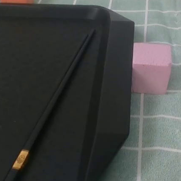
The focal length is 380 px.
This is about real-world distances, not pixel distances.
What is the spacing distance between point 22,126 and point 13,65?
3.38 inches

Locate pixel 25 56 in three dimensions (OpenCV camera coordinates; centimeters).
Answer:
(-6.6, -3.5, 38.9)

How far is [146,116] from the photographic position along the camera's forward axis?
323 millimetres

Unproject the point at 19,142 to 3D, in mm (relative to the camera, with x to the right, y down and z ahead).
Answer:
(-56, 41, 299)

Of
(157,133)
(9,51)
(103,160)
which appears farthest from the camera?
(9,51)

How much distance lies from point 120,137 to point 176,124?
2.56 inches

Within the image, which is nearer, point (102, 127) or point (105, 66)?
point (102, 127)

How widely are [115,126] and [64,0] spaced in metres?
0.250

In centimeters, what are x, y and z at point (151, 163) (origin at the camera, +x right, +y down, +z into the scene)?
(4.5, 5.4, 28.3)

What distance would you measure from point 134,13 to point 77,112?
7.07 inches

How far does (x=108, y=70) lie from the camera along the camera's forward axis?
329mm

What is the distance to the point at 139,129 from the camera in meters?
0.311

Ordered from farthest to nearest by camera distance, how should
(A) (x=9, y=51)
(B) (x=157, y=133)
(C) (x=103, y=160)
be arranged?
(A) (x=9, y=51) > (B) (x=157, y=133) > (C) (x=103, y=160)

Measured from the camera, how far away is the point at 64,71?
0.368 metres

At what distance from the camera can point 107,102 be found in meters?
0.298

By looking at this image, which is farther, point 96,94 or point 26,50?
point 26,50

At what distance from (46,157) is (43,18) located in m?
0.207

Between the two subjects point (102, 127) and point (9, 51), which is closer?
point (102, 127)

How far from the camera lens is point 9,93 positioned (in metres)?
0.345

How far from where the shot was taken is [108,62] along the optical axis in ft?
1.107

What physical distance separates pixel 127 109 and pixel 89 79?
0.250 ft

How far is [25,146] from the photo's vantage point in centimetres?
29.1

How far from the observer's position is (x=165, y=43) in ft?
1.321
